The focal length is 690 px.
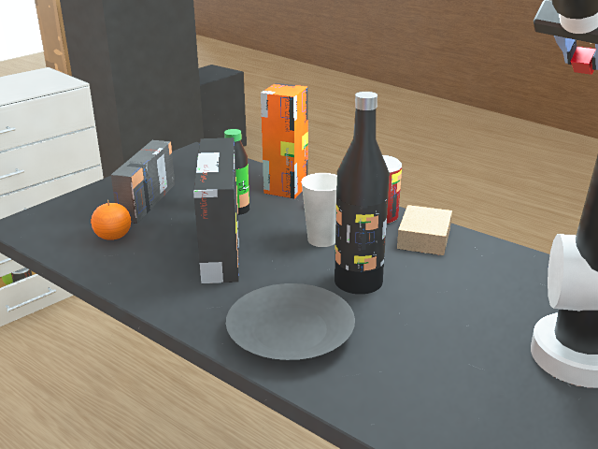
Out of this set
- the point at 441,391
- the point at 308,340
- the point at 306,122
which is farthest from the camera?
the point at 306,122

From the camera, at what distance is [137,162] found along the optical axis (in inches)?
49.95

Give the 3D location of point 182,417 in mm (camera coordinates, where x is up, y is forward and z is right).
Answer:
(-543, 1936, -328)

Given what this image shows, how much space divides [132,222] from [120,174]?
3.66 inches

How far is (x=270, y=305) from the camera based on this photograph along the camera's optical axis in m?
1.010

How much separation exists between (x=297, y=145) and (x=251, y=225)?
18.4cm

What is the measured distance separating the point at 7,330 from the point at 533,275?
1827 mm

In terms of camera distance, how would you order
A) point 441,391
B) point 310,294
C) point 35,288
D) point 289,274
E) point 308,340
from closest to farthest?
point 441,391, point 308,340, point 310,294, point 289,274, point 35,288

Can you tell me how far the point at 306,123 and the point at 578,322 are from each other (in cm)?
66.1

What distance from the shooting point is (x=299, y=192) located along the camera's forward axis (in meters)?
1.361

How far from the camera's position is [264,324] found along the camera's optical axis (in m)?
0.976

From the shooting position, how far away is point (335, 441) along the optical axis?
2.663ft

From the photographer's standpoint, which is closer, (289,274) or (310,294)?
(310,294)

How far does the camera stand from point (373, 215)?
989 millimetres

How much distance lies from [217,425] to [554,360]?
4.070ft

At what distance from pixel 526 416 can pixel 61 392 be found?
5.177 ft

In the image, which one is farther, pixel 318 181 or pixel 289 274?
pixel 318 181

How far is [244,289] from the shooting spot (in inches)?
41.83

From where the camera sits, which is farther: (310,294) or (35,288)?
(35,288)

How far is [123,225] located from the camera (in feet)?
3.872

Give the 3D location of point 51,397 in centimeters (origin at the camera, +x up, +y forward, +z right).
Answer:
(-50.5, 201.3, -72.4)

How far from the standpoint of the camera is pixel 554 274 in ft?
2.826

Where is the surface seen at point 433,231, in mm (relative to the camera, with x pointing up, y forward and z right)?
(-12, 1146, 224)
